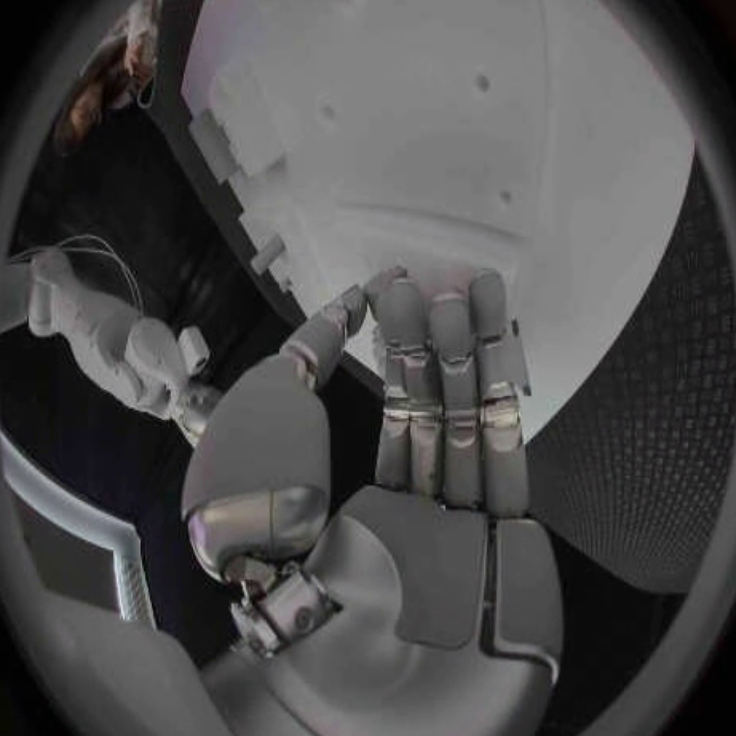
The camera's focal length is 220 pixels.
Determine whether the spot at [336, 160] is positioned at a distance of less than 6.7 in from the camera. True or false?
True.

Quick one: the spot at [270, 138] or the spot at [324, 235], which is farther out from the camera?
The spot at [324, 235].

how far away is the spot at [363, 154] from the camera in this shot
3.2 in.

